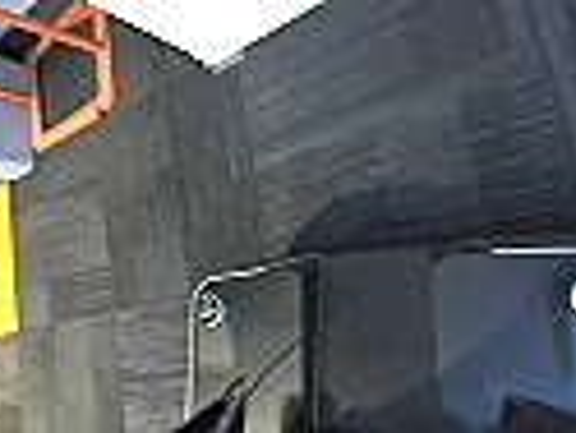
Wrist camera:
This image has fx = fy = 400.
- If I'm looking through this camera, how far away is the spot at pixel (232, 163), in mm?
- 1100 millimeters.
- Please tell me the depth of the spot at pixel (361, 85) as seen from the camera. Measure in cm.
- 91.7 centimeters.
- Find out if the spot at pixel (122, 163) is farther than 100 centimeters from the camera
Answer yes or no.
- Yes.
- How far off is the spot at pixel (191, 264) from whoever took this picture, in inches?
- 45.4 inches.
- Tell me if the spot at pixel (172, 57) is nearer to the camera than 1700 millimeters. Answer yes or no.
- Yes.
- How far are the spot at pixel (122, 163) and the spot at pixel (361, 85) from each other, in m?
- 0.849 meters.
